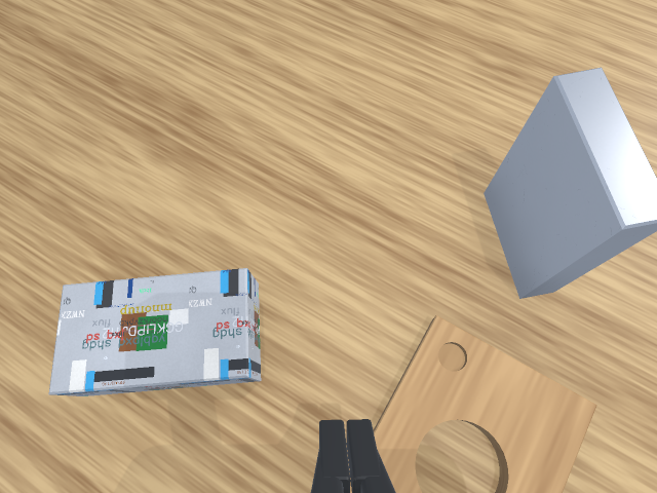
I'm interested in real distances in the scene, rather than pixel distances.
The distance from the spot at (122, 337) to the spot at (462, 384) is 14.1 centimeters.
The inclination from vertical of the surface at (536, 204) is 0°.
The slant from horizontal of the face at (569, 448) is 0°.
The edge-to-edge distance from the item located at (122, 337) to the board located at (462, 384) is 5.3 centimeters.
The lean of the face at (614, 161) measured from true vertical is 90°.
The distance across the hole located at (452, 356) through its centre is 1.2 centimeters.
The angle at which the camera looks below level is 70°.
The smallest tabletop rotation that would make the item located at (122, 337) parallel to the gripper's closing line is 4°.
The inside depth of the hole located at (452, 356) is 0.4 centimeters.
